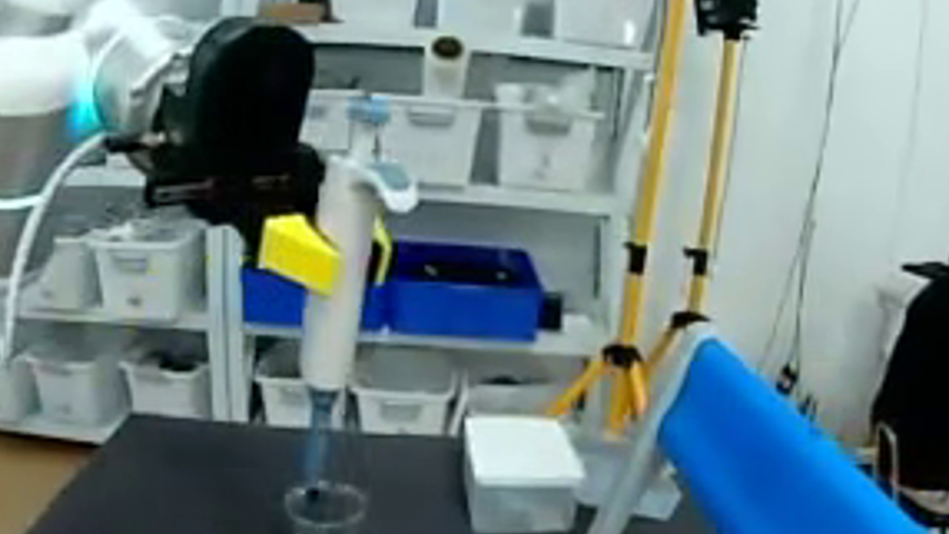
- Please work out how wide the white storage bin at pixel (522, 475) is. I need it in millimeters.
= 109
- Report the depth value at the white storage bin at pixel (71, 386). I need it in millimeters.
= 1872
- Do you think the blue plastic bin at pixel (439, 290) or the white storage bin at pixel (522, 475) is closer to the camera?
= white storage bin
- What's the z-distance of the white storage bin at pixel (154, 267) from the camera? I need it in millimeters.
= 1715
